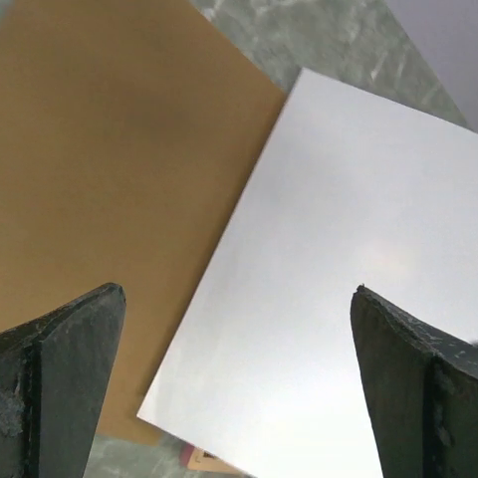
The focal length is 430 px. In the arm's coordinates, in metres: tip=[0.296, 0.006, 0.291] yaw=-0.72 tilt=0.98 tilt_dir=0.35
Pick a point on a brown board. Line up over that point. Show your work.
Brown board: at (65, 189)
Spot straight below the gripper: (60, 242)
Gap right in the picture ≈ 0.004 m
Gap up in the picture ≈ 0.046 m
Picture right, in the arm's axes = (cos(yaw), sin(yaw)) = (cos(-0.72), sin(-0.72)) = (0.752, -0.659)
Picture up, in the arm's axes = (-sin(yaw), cos(yaw)) = (0.659, 0.752)
Move = gap right × picture right + gap up × picture up = 0.004 × (0.752, -0.659) + 0.046 × (0.659, 0.752) = (0.033, 0.032) m
New position = tip + move = (0.296, 0.006) + (0.033, 0.032) = (0.329, 0.038) m
Distance to move = √(0.033² + 0.032²) = 0.046 m
Lined up before moving (within 0.02 m)? 0.046 ≥ 0.02, so no
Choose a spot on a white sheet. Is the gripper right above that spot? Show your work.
White sheet: at (392, 204)
Spot straight below the gripper: (60, 242)
Gap right in the picture ≈ 0.277 m
Gap up in the picture ≈ 0.038 m
Picture right, in the arm's axes = (cos(yaw), sin(yaw)) = (cos(-0.72), sin(-0.72)) = (0.752, -0.659)
Picture up, in the arm's axes = (-sin(yaw), cos(yaw)) = (0.659, 0.752)
Move = gap right × picture right + gap up × picture up = 0.277 × (0.752, -0.659) + 0.038 × (0.659, 0.752) = (0.233, -0.154) m
New position = tip + move = (0.296, 0.006) + (0.233, -0.154) = (0.529, -0.148) m
Distance to move = √(0.233² + (-0.154)²) = 0.279 m
Lined up (within 0.02 m)? 0.279 ≥ 0.02, so no
